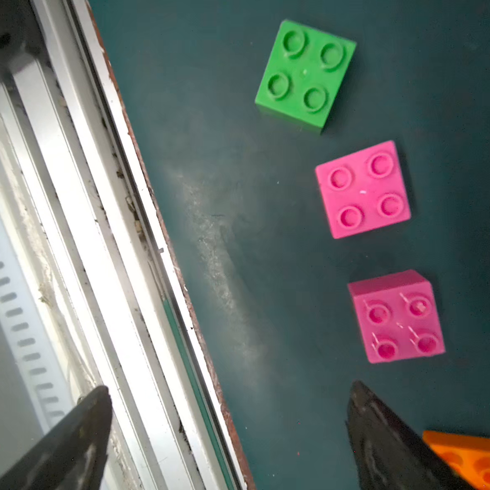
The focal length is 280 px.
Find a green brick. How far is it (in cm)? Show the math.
Pixel: (305, 74)
Edges: (268, 61), (339, 87)
Size in the image = sqrt((339 - 268)^2 + (87 - 61)^2) = 76 px
Real size: about 3.2 cm
Distance = focal length * real size / size in the image = 280 * 3.2 / 76 = 11.8 cm
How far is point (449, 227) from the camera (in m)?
0.131
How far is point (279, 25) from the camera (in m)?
0.136
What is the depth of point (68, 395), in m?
0.202
